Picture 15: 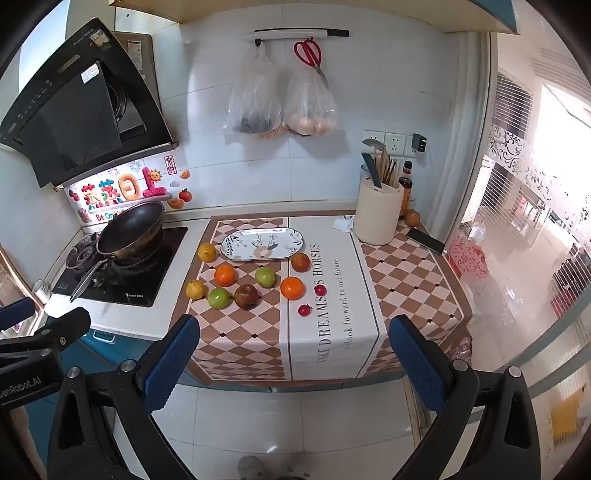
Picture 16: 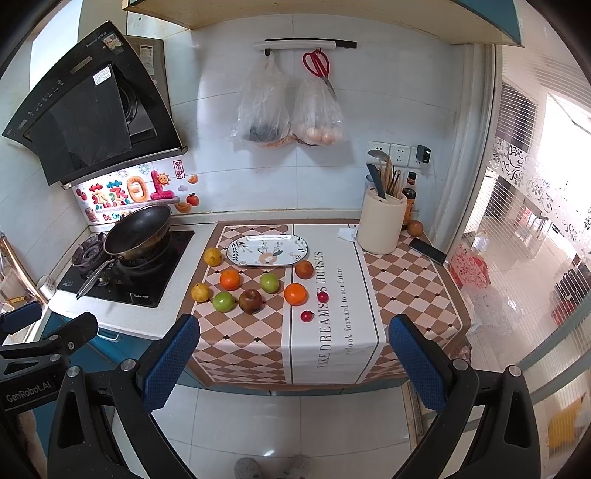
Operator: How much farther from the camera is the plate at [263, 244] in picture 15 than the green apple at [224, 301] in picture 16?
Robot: 0.188 m
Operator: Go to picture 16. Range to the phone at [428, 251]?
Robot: 0.782 m
